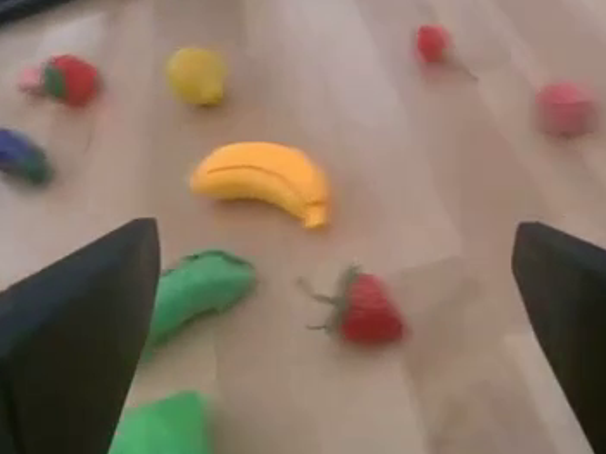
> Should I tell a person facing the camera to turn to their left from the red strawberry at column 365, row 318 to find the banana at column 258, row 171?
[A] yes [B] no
[B] no
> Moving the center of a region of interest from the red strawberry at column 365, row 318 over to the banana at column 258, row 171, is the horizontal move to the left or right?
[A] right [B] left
[B] left
